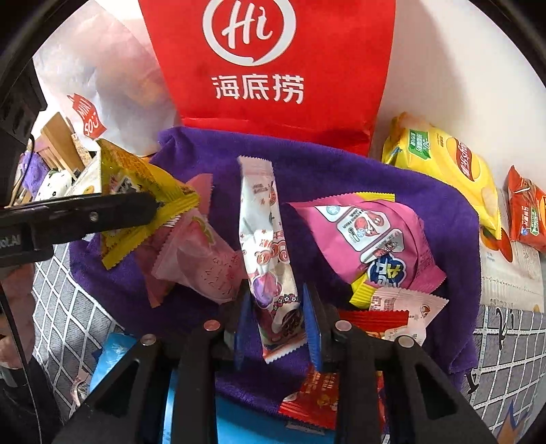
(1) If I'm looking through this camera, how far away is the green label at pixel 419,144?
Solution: It's about 17.1 cm away.
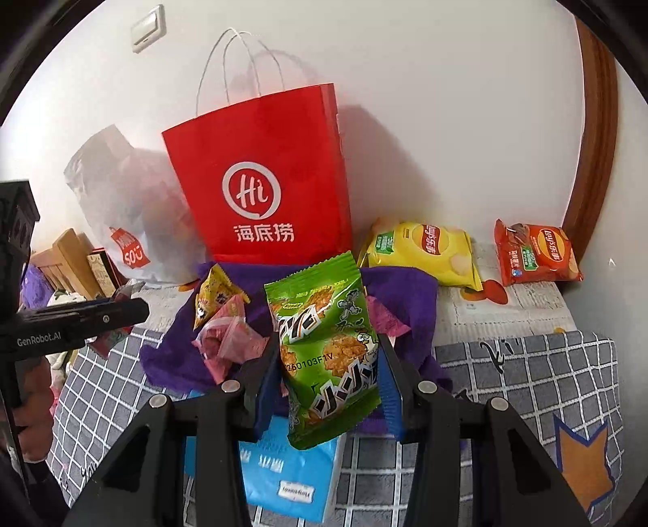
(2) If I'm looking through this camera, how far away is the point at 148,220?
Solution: It's about 31.3 cm away.
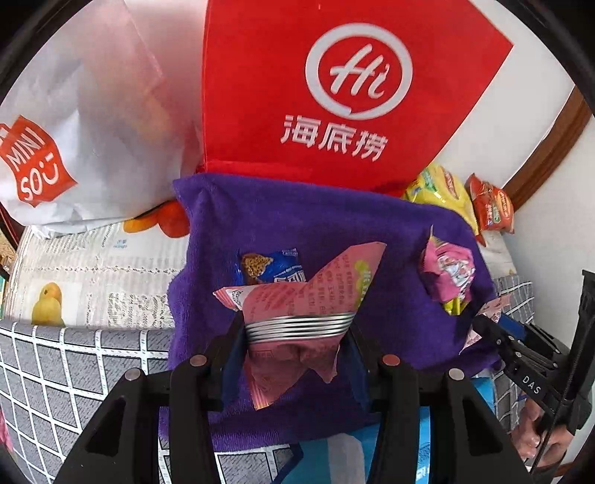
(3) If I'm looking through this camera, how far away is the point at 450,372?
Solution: It's about 6.2 cm away.
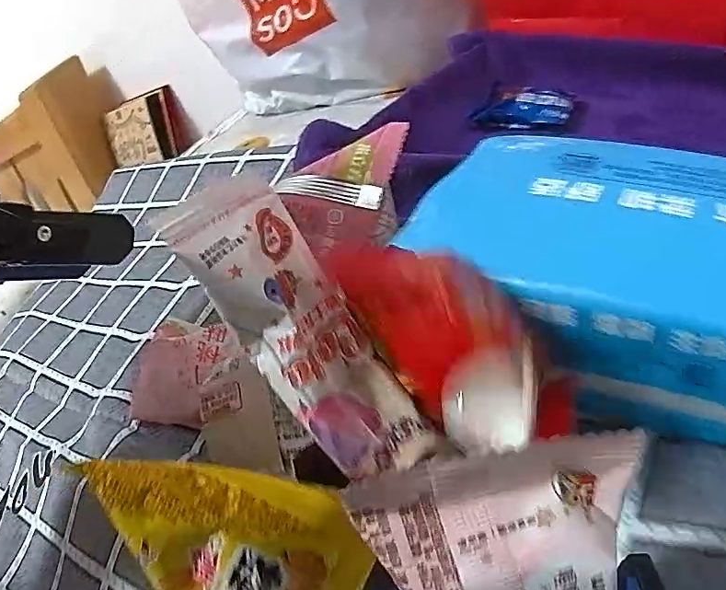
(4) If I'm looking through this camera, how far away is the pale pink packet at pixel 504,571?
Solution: It's about 9.1 cm away.
